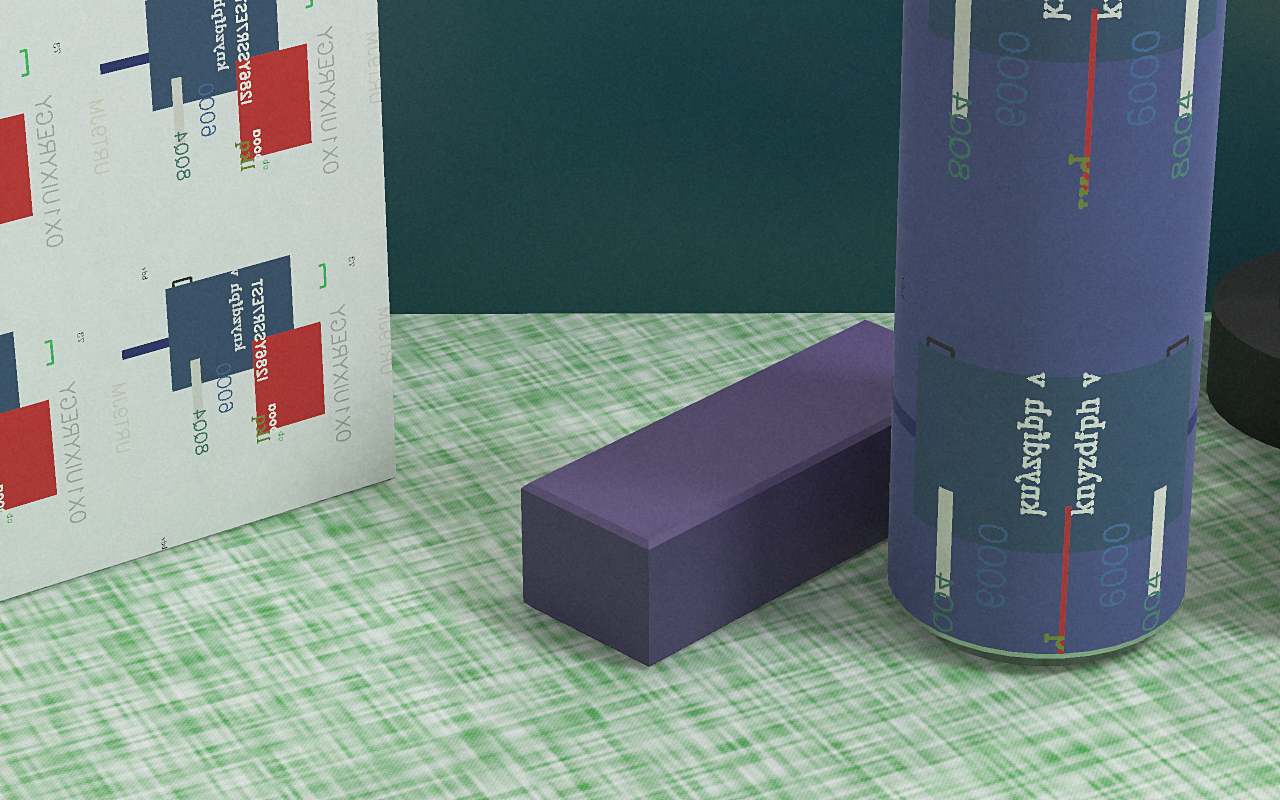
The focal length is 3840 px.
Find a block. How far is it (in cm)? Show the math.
Position in the image: (718, 501)
Endpoints: (527, 604), (890, 428)
Span in pixels = sqrt((890 - 527)^2 + (604 - 428)^2) = 403 px
True span ≈ 7.4 cm
Depth = focal length * true span / span in pixels = 3840 * 7.4 / 403 = 70.5 cm
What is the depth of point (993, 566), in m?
0.66
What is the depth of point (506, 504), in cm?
72.2
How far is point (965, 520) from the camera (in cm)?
65.6
